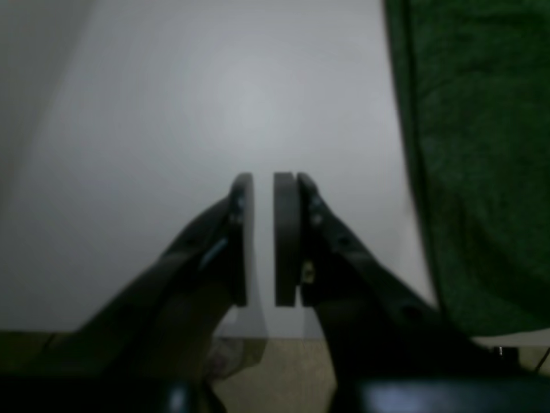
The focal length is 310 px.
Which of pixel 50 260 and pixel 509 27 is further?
pixel 50 260

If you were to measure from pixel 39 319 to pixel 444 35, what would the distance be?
1.121ft

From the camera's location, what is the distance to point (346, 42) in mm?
194

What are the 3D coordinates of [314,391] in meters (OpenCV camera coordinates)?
(0.121, 0.567, 0.946)

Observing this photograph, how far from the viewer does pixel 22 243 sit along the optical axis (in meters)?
0.24

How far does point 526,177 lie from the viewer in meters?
0.18

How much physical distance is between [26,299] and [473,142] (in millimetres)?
332

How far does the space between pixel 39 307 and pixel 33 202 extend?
0.268ft

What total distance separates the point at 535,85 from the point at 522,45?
0.079 feet

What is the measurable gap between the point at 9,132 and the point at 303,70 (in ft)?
0.76

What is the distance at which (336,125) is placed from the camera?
0.20 m

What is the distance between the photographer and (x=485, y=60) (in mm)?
180

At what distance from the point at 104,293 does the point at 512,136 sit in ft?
0.94

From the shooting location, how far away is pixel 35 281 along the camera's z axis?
23.5cm

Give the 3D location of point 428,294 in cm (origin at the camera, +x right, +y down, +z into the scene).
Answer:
(9.2, 5.3, 18.8)

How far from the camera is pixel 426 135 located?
0.18 m

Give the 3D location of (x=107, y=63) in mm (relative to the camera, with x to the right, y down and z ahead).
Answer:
(-123, -104, 226)

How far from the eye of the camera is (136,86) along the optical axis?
0.730 ft

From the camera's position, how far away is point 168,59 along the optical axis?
0.715ft
